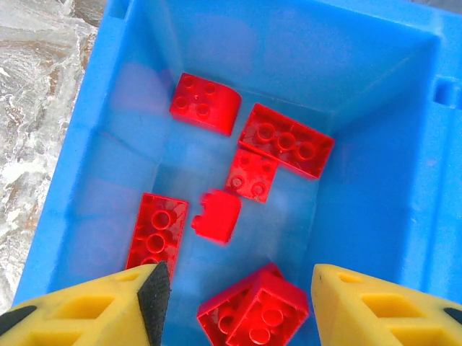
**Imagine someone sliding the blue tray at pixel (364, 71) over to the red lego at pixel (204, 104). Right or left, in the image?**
Left.

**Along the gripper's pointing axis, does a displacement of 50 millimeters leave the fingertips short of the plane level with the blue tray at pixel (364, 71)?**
Yes.

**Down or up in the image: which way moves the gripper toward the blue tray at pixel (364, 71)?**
Up.

